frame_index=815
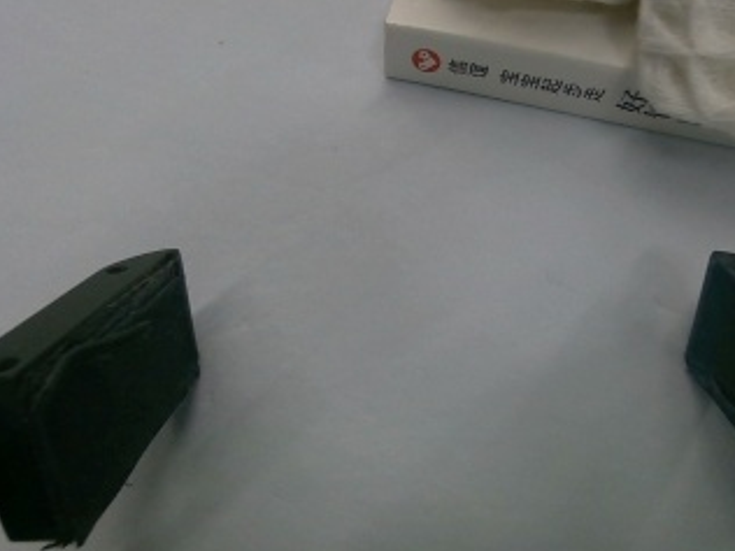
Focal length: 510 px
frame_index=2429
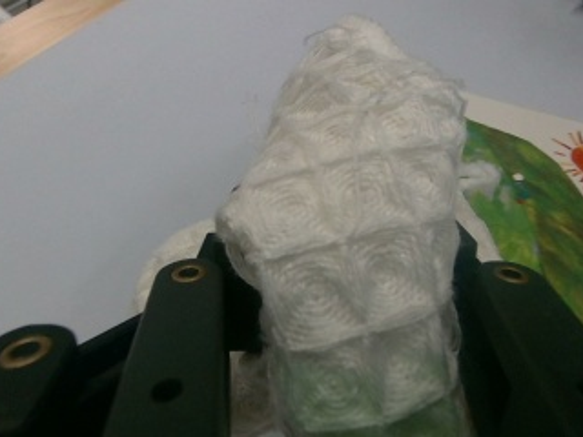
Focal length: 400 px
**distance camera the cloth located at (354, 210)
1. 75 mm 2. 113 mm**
1.

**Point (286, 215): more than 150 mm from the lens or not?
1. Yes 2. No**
2.

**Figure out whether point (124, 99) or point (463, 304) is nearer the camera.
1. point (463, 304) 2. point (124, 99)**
1.

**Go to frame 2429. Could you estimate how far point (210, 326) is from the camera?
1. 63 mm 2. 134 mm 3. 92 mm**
1.

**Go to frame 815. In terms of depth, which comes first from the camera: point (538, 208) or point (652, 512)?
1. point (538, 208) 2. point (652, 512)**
2.

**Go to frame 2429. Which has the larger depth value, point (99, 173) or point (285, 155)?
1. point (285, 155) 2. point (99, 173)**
2.

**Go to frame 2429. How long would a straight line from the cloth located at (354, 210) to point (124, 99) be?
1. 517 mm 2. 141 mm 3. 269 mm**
3.

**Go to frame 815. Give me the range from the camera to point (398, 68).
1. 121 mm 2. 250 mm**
1.

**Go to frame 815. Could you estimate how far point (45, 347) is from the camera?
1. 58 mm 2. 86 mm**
1.

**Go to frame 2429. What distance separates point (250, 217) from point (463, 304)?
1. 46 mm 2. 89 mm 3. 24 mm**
1.

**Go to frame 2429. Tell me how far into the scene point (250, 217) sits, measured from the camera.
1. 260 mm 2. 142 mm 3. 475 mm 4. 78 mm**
4.

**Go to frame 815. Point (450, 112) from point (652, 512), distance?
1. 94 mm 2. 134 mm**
1.

